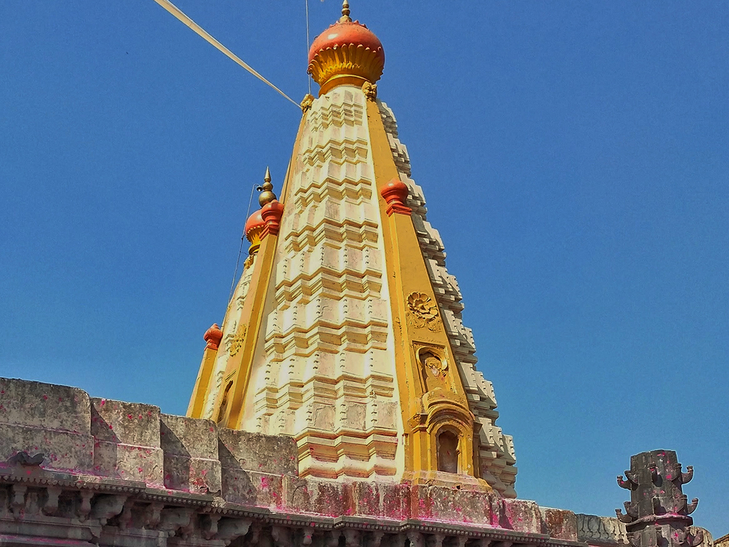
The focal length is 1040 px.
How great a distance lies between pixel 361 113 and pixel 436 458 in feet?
29.7

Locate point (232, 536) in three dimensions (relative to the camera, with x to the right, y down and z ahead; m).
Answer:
(-1.85, 3.68, 14.61)

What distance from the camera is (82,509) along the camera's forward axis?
1327 centimetres

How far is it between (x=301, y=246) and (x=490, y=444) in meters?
5.79

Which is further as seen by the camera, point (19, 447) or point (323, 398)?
point (323, 398)

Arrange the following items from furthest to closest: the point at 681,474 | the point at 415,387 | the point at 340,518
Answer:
the point at 415,387 → the point at 340,518 → the point at 681,474

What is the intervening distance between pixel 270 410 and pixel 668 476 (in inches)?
389

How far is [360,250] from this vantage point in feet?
69.8

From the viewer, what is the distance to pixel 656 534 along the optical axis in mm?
11224

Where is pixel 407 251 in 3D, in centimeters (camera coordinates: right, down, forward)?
(86, -44, 2097)

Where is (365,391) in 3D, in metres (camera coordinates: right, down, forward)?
(0.01, 2.18, 19.36)

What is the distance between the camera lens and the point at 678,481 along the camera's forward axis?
1147cm

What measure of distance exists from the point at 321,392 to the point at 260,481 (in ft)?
13.3

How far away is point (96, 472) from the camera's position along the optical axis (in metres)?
13.6

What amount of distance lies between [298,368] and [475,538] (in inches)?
202

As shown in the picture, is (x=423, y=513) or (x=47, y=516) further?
(x=423, y=513)

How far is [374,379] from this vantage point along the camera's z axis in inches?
756

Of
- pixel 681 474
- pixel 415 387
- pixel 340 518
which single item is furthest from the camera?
pixel 415 387

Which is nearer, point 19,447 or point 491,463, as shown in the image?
point 19,447

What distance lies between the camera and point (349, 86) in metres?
24.6

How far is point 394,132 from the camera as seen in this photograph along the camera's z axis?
24.7 meters

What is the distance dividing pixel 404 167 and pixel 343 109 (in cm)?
194

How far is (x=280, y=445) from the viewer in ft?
52.2
